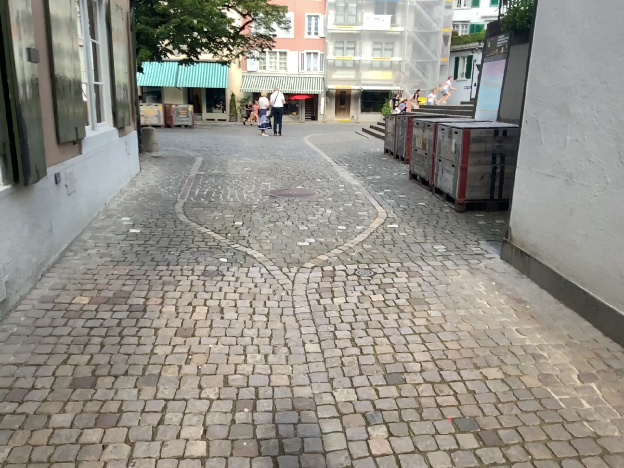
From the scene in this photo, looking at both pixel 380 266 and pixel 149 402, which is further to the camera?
pixel 380 266

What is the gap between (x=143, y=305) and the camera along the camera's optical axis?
3328mm

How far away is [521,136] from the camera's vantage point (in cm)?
391

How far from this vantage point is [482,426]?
2230 mm

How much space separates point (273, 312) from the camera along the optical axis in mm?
3334

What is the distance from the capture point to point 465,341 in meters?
2.95

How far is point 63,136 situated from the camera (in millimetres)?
4301

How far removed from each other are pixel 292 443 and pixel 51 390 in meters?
1.16

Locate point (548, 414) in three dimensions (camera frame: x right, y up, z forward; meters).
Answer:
(1.08, -0.81, 2.31)

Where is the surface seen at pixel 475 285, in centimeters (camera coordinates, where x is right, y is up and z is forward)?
(122, -37, 372)

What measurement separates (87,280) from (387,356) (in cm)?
220

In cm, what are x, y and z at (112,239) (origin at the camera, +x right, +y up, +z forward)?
(-170, -4, 452)

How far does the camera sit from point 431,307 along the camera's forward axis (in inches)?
133

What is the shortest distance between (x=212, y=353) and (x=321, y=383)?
0.64 meters

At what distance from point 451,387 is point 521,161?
2.10 metres

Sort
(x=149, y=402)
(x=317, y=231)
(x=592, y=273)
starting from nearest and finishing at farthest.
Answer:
1. (x=149, y=402)
2. (x=592, y=273)
3. (x=317, y=231)

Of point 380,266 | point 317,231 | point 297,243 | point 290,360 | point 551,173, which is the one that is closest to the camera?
point 290,360

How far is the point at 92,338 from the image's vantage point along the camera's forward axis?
9.41 ft

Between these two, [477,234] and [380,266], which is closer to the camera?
[380,266]

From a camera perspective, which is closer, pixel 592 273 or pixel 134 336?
pixel 134 336

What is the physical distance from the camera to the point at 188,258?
421 centimetres

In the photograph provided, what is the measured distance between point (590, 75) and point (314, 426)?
8.62 ft

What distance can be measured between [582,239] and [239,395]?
7.51ft
